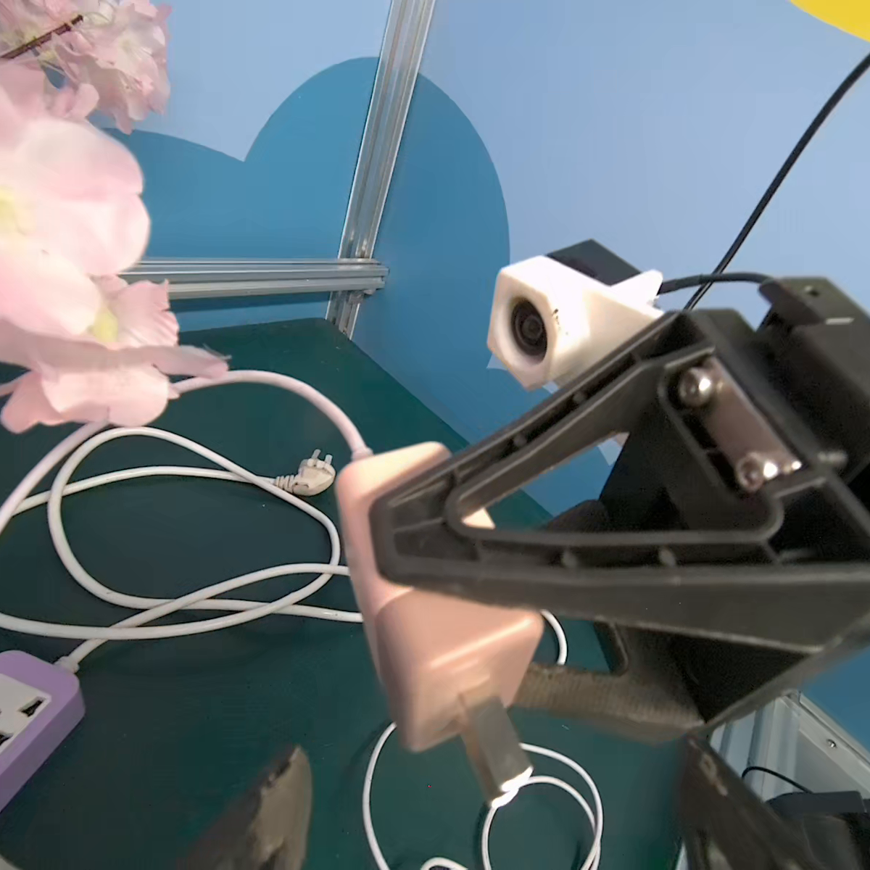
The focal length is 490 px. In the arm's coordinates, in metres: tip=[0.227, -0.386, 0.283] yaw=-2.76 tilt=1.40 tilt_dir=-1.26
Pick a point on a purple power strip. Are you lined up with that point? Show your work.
Purple power strip: at (10, 714)
Where the gripper would land if lowered vertically: (492, 750)
Error right in the picture: about -0.170 m
Error up in the picture: about 0.084 m
Picture right, in the arm's axes = (cos(yaw), sin(yaw)) = (cos(-2.76), sin(-2.76)) = (-0.928, -0.372)
Picture up, in the arm's axes = (-sin(yaw), cos(yaw)) = (0.372, -0.928)
Move = error right * picture right + error up * picture up = -0.170 * (-0.928, -0.372) + 0.084 * (0.372, -0.928) = (0.189, -0.015) m
Goal = tip + move = (0.227, -0.386) + (0.189, -0.015) = (0.416, -0.401) m
Length of the move = sqrt(0.189^2 + (-0.015)^2) = 0.190 m
Lined up (within 0.02 m)? 0.190 >= 0.02, so no
